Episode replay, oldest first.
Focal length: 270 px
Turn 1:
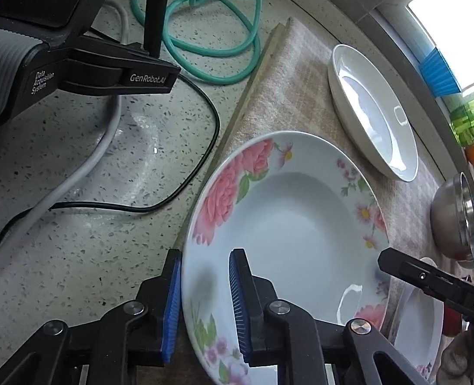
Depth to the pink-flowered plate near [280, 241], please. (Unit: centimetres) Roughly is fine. 18
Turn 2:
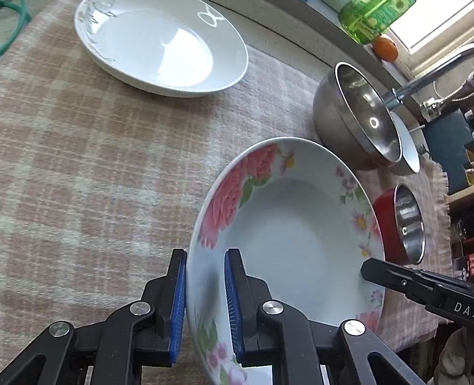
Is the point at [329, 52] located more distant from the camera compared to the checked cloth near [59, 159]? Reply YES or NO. YES
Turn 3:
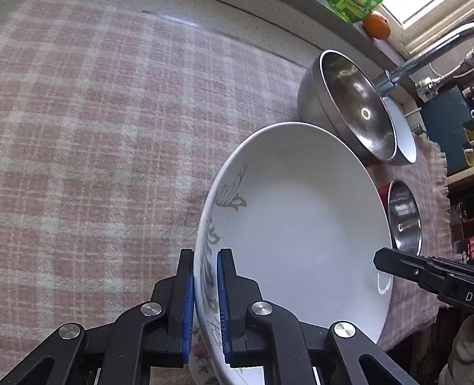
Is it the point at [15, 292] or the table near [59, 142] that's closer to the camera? point at [15, 292]
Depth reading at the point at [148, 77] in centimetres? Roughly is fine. 22
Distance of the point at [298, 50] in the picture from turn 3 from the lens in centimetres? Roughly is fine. 43
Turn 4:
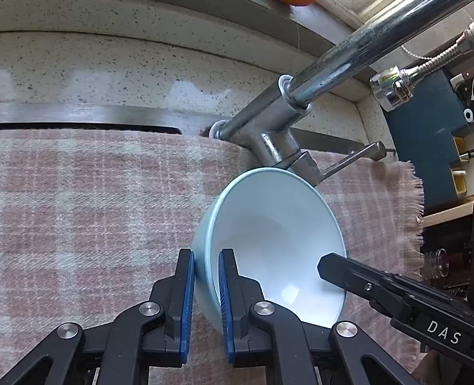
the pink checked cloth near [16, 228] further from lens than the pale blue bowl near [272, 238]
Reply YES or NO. NO
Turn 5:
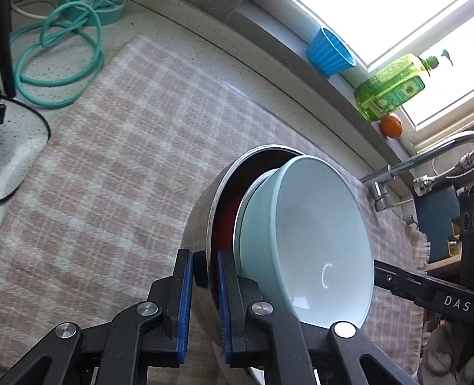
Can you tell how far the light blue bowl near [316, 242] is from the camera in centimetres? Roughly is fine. 17
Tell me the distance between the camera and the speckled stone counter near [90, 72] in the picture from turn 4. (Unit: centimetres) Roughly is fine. 21
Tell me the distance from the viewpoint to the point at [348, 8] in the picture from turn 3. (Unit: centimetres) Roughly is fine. 40
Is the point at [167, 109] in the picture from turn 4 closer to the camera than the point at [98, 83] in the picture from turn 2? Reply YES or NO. NO
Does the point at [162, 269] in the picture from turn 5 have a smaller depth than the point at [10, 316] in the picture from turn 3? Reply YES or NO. NO
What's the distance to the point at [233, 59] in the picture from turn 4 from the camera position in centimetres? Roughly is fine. 32
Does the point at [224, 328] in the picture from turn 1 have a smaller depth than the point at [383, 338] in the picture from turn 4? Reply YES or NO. YES
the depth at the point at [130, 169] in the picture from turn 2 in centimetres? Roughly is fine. 18
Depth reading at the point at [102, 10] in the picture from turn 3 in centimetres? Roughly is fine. 21
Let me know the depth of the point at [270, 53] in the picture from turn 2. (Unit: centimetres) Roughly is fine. 40
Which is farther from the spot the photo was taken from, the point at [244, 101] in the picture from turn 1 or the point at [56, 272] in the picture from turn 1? point at [244, 101] in the picture from turn 1
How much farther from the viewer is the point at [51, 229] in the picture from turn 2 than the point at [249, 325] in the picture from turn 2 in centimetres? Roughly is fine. 6
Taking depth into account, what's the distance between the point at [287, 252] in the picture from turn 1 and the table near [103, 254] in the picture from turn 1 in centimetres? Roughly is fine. 12
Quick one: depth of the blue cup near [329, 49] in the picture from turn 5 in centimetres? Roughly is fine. 46
